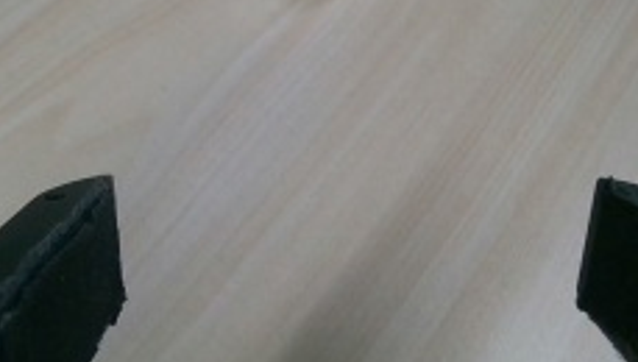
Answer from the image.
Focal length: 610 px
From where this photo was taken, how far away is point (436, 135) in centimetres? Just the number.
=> 18.3
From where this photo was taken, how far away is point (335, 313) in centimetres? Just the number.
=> 15.6
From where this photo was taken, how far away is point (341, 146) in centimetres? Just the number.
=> 17.8
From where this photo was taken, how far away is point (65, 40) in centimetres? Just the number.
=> 18.4
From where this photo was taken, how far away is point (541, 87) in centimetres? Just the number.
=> 19.5
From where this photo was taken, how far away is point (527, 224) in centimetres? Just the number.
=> 17.3
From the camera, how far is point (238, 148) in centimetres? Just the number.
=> 17.4
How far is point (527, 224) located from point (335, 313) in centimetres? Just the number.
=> 6.1
